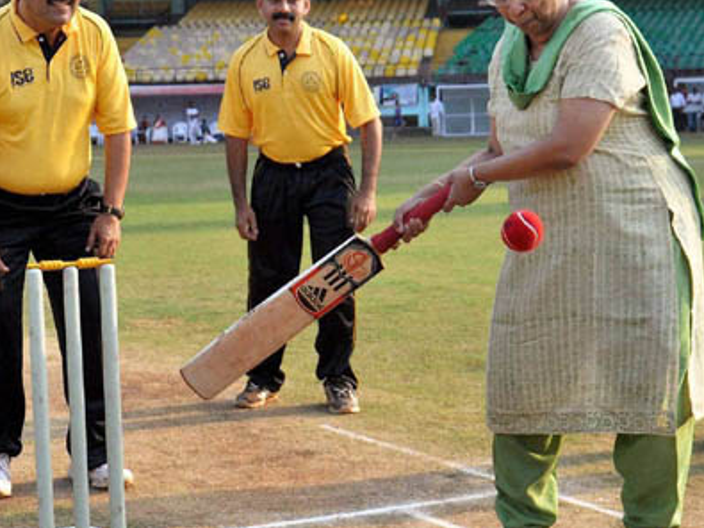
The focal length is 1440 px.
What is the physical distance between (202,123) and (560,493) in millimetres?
44668

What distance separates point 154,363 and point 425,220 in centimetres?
429

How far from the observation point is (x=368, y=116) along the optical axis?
25.8 feet

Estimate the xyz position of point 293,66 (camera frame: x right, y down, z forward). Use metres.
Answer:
(-0.32, -1.06, 7.78)

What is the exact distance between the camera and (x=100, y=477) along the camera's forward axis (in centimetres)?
600

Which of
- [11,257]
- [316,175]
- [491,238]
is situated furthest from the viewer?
[491,238]

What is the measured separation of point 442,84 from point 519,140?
4229 cm

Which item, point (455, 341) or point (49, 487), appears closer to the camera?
point (49, 487)

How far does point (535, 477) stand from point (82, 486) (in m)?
1.58

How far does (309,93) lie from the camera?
777 cm

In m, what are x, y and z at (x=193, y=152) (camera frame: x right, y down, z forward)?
(-4.55, -3.20, 41.10)

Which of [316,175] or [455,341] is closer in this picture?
[316,175]

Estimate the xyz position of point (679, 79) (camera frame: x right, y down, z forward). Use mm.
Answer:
(10280, -5804, 46505)

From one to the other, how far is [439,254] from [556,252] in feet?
32.6

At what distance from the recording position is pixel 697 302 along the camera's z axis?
16.2 feet

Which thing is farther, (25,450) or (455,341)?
(455,341)

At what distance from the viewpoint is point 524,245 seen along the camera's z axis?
4.57 metres

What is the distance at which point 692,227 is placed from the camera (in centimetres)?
492

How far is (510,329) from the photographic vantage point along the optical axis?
4915 millimetres

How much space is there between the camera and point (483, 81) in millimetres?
44848

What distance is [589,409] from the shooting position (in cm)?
480

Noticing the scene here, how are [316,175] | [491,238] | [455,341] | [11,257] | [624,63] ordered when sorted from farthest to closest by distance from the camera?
[491,238] > [455,341] > [316,175] > [11,257] > [624,63]

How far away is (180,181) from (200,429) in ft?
67.7
